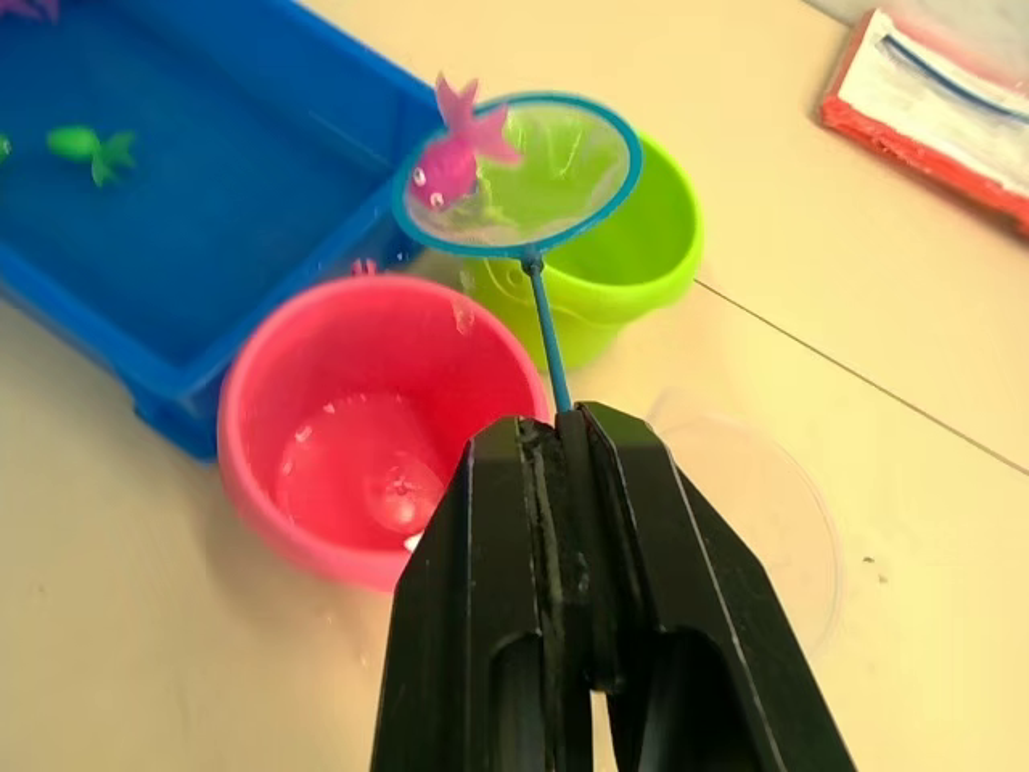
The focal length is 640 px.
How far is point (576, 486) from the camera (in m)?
0.075
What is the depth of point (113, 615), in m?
0.243
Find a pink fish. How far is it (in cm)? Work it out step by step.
Pixel: (444, 176)
Opposite edges: (437, 140), (516, 162)
Apparent span = sqrt((516 - 437)^2 + (162 - 140)^2) = 82 px
True span ≈ 2.7 cm
Distance = focal length * true span / apparent span = 640 * 2.7 / 82 = 21.1 cm
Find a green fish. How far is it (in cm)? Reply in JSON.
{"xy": [76, 143], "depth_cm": 31.0}
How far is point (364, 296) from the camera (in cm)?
23.5
